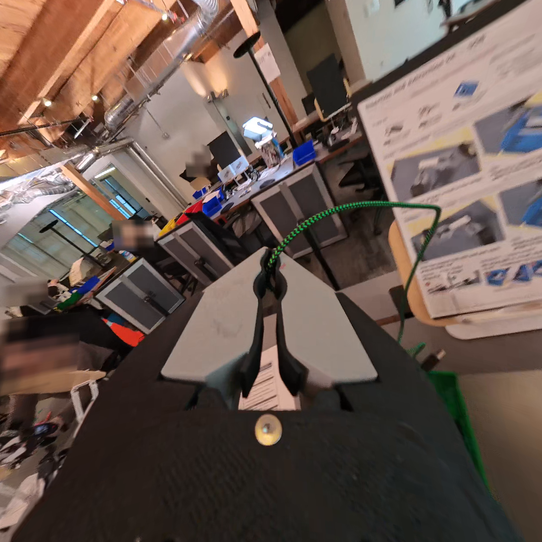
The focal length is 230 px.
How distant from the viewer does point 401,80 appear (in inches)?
15.80

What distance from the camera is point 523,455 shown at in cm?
35.4

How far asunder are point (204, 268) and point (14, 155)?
5792mm

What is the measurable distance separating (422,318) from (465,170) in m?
0.27

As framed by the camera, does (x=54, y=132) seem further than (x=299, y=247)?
Yes

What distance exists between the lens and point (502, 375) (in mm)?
428

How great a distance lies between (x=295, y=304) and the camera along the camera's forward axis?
3.53 inches

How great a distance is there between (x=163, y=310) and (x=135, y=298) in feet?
0.45

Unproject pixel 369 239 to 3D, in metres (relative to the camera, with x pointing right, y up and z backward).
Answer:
(0.890, 0.286, -2.045)

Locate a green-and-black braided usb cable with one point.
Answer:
(337, 209)

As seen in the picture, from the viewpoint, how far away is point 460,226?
0.39 m

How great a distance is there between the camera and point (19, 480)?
96.7 cm

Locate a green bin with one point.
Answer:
(448, 404)

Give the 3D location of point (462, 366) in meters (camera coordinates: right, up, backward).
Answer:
(0.394, -0.197, -0.468)

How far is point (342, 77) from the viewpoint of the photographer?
7.232ft

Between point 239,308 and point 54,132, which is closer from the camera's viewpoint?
point 239,308

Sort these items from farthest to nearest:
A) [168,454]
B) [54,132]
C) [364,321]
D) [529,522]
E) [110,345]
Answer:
[54,132] > [110,345] > [529,522] > [364,321] > [168,454]

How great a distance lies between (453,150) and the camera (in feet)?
1.25

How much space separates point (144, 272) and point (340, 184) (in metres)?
1.73

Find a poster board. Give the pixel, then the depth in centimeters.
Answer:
(457, 181), 38.4 centimeters
